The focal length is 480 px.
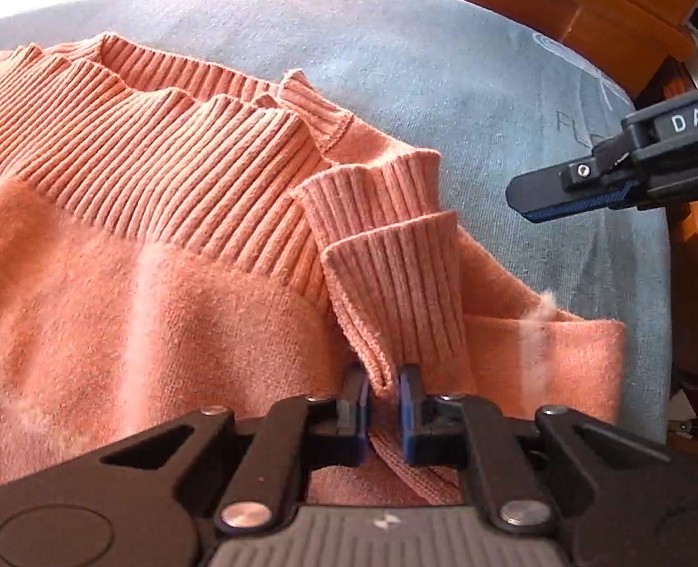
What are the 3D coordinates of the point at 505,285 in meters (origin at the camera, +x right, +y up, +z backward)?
(0.064, -0.001, -0.190)

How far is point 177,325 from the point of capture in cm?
14.7

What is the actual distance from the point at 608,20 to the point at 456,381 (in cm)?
36.9

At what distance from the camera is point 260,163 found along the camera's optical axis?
0.187m

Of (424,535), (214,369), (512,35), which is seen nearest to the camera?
(424,535)

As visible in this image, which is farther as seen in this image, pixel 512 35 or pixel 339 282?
pixel 512 35

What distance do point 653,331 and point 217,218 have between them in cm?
23.8

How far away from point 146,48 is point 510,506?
11.27 inches

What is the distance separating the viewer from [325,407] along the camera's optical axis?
106 millimetres

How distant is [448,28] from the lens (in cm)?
32.1

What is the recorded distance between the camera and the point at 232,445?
92 mm

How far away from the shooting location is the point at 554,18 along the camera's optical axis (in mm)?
351

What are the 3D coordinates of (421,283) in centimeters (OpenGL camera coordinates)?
(2.3, 0.0, -14.8)

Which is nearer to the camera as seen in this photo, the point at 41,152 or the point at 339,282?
the point at 339,282

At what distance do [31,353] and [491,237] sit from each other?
0.690ft

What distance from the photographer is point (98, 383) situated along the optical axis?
0.469 feet

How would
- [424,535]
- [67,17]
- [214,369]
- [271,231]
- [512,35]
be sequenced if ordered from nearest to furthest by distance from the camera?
[424,535], [214,369], [271,231], [67,17], [512,35]

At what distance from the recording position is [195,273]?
6.24 inches

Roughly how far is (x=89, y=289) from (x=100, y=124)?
91 mm

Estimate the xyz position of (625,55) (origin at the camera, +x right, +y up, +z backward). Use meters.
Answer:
(0.255, 0.212, -0.352)

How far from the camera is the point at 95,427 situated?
0.446 feet

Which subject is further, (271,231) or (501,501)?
(271,231)

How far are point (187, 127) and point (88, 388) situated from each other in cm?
12.3
